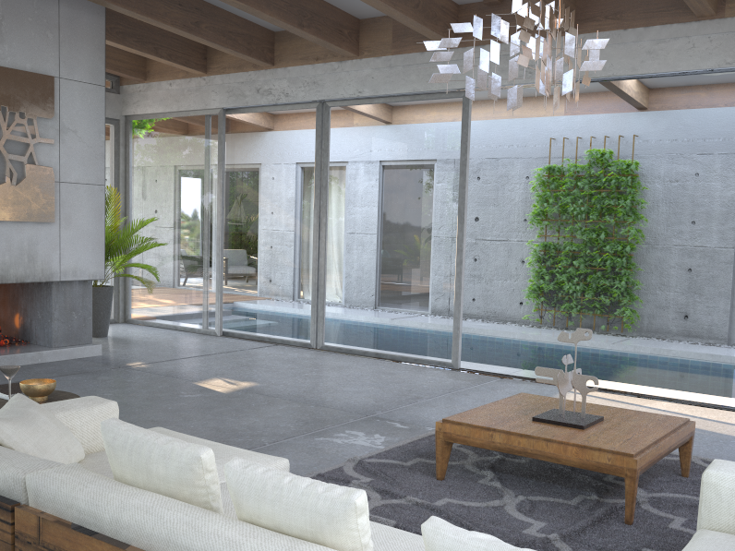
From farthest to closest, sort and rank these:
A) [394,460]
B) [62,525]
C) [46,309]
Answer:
[46,309] → [394,460] → [62,525]

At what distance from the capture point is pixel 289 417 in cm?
587

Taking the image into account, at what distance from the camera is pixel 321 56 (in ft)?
29.0

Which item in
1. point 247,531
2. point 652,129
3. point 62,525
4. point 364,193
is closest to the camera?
point 247,531

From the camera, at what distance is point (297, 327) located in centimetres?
938

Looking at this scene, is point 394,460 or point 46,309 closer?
point 394,460

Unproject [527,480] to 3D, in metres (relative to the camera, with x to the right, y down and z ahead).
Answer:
(0.89, 1.14, 4.49)

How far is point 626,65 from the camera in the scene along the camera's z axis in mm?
6932

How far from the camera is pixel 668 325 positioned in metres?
10.9

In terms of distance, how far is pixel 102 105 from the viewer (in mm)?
8201

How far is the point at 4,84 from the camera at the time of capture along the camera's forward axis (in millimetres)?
7335

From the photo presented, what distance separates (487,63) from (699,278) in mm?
8009

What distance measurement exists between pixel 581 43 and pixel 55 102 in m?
4.83

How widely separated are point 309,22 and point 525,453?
17.1ft

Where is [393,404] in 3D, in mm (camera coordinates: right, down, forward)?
(208, 1017, 6400)

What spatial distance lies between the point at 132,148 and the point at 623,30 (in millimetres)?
6562

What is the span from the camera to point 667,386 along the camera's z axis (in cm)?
789

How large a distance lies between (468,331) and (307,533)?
9.55 metres

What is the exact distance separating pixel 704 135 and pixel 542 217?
2384 millimetres

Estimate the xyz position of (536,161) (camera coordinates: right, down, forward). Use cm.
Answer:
(248, -166, 1202)

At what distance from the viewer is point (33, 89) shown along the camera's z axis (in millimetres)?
7557

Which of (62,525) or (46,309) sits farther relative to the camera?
(46,309)

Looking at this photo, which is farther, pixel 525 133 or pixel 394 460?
pixel 525 133
